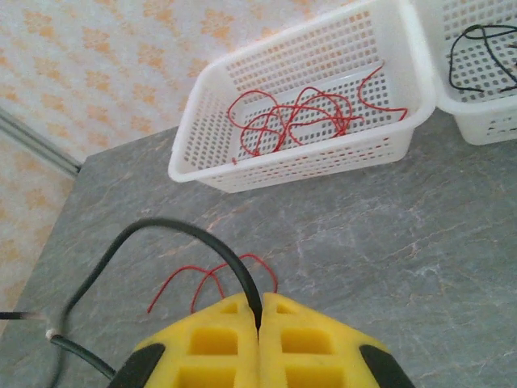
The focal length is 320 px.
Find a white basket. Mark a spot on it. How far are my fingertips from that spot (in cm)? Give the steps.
Where the fingertips would meet: at (263, 310), depth: about 9.3 cm
White basket: at (329, 52), depth: about 51.3 cm
Forward = object depth - fingertip depth = 51.3 - 9.3 = 42.0 cm
Right of the fingertips: about 11.0 cm
Down from the fingertips: about -26.1 cm
Total distance = sqrt(forward^2 + right^2 + down^2) = sqrt(42.0^2 + 11.0^2 + (-26.1)^2) = 50.7 cm
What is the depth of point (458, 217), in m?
0.35
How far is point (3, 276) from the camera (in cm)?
68.2
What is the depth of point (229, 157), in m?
0.55
